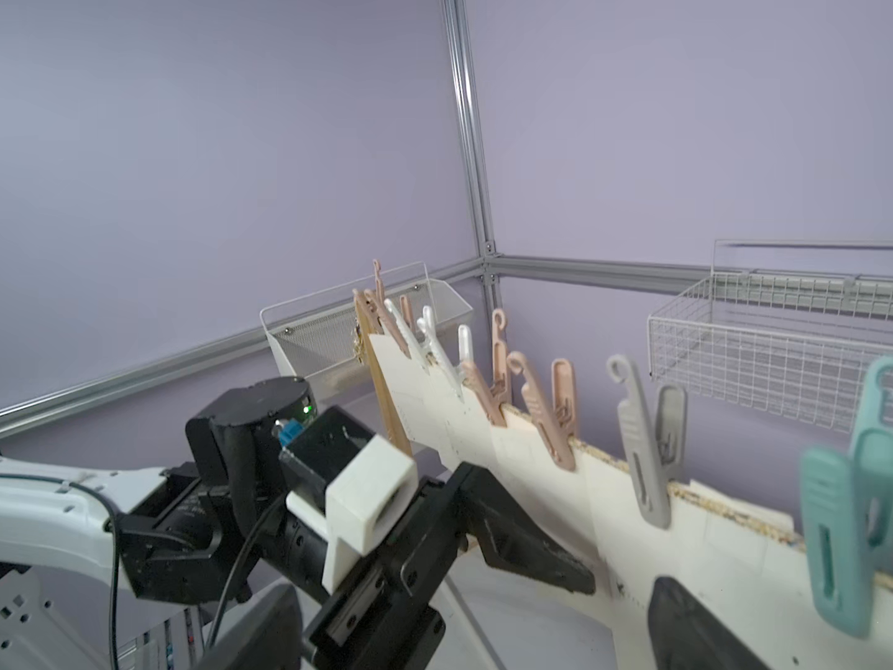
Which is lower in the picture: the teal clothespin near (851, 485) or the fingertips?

the fingertips

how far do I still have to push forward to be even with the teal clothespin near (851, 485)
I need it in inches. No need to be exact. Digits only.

1

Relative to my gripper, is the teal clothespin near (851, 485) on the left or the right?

right

